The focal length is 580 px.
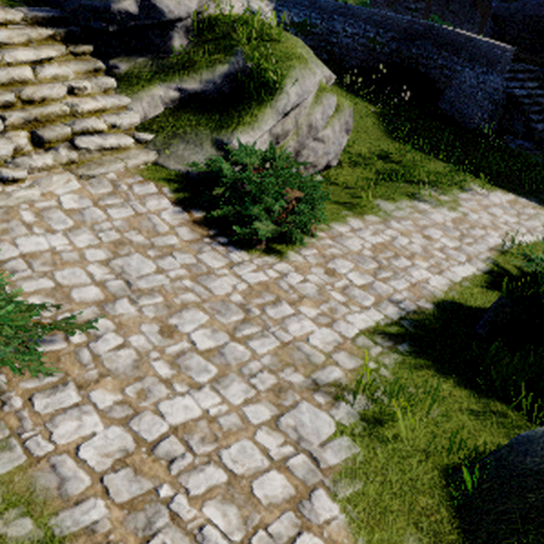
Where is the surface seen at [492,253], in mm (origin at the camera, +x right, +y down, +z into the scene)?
(3742, -382, 10167)

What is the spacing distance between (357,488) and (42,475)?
242cm

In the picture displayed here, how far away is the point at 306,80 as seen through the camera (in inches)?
395

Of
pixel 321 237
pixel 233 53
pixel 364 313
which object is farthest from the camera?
pixel 233 53

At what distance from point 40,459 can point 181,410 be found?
3.92 feet

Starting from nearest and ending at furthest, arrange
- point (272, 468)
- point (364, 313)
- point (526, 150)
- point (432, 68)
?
1. point (272, 468)
2. point (364, 313)
3. point (526, 150)
4. point (432, 68)

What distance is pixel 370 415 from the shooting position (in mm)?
5833

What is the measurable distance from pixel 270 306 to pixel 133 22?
543 centimetres

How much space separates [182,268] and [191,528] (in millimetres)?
3354

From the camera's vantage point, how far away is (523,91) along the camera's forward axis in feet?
58.5

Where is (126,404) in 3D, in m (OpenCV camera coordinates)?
(-1.23, 1.07, 5.12)

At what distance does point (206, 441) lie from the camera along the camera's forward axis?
16.5ft

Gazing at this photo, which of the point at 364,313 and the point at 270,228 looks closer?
the point at 364,313

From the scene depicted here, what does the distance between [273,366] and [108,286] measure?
6.56 feet

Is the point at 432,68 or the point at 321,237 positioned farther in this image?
the point at 432,68

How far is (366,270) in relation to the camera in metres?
8.41

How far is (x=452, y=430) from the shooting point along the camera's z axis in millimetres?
5942

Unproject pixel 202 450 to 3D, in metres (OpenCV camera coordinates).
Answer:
(-0.56, 1.37, 4.95)

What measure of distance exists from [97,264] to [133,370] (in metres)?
1.73

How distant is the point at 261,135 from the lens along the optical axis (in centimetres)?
934

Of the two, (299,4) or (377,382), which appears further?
(299,4)

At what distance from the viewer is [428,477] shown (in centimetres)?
536

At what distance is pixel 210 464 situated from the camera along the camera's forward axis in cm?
485
